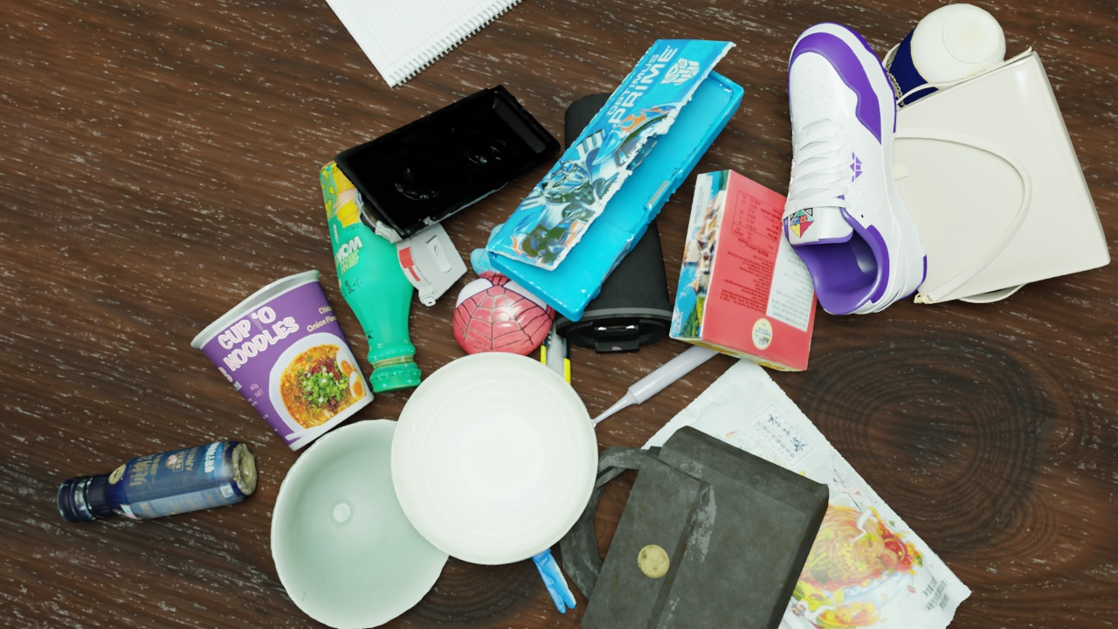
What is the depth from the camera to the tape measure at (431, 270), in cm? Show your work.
Edge pixels: (398, 242), (434, 304)
Real size across the view ≈ 6.4 cm
Apparent size = sqrt((434 - 398)^2 + (304 - 242)^2) = 72 px
Focal length ≈ 800 px
Distance from the camera = focal length * real size / apparent size = 800 * 6.4 / 72 = 71.1 cm
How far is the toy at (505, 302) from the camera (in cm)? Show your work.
Edge pixels: (484, 248), (484, 352)
Real size across the view ≈ 9.4 cm
Apparent size = 352 - 248 = 104 px
Distance from the camera = focal length * real size / apparent size = 800 * 9.4 / 104 = 72.3 cm
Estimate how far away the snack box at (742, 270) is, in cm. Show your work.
Edge pixels: (737, 172), (738, 358)
Real size across the view ≈ 16.1 cm
Apparent size = sqrt((738 - 737)^2 + (358 - 172)^2) = 186 px
Distance from the camera = focal length * real size / apparent size = 800 * 16.1 / 186 = 69.2 cm
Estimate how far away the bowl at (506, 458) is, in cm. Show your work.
Edge pixels: (493, 352), (493, 565)
Real size across the view ≈ 18.6 cm
Apparent size = 565 - 352 = 213 px
Distance from the camera = focal length * real size / apparent size = 800 * 18.6 / 213 = 69.9 cm
